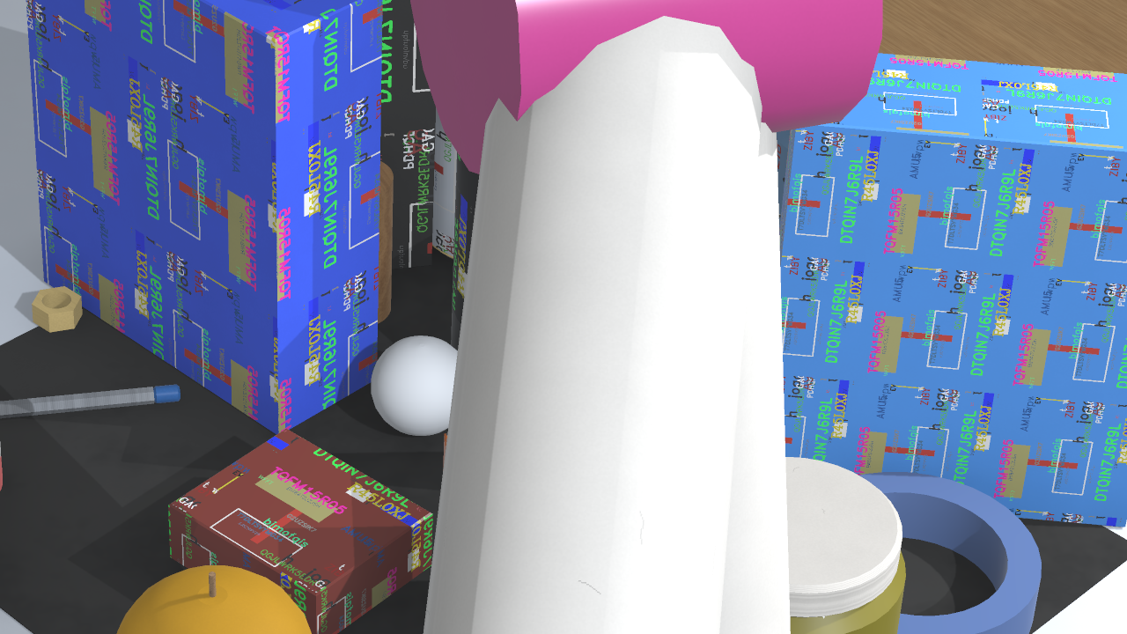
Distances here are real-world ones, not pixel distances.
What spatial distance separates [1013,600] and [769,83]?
1.438 feet

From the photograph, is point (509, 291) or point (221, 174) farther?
point (221, 174)

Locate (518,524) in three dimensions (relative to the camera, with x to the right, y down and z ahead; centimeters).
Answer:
(-1.1, 5.0, 73.3)

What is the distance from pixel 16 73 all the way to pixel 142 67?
0.951 feet

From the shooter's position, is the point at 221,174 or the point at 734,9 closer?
the point at 734,9

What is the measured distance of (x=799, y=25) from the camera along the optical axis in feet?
2.628

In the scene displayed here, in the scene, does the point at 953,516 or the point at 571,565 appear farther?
the point at 953,516

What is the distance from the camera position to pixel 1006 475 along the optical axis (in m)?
1.259

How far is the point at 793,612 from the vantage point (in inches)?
41.40

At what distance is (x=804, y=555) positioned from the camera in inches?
41.71

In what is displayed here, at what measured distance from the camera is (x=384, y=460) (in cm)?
128.4

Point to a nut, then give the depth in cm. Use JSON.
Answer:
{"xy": [56, 309], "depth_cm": 134.2}

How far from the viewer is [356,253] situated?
1277 mm

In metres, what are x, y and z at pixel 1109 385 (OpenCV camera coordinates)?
(0.221, 0.028, 1.228)

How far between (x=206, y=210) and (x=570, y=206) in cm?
51.7

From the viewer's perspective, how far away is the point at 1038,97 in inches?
46.88

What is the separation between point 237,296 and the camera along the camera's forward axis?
1270 mm
